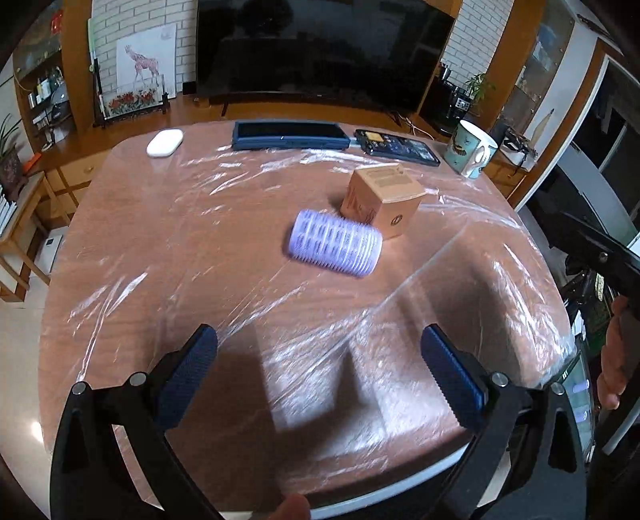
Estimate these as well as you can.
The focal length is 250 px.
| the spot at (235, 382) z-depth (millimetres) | 146 |
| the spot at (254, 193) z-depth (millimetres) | 242 |
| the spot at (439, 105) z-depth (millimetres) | 1192 |
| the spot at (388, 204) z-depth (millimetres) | 190 |
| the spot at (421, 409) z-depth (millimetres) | 154 |
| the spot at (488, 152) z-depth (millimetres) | 310 |
